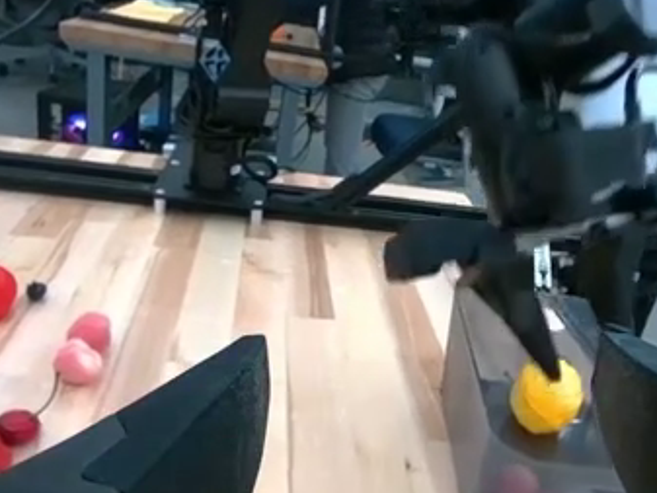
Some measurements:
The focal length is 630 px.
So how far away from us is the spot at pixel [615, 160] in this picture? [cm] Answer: 30.8 cm
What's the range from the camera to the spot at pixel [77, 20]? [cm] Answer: 189.9 cm
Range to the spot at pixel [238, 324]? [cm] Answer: 53.6 cm
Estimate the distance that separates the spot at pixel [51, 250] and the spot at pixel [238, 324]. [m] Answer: 0.203 m
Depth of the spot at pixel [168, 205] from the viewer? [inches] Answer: 28.5 in
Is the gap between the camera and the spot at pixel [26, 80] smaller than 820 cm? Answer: yes
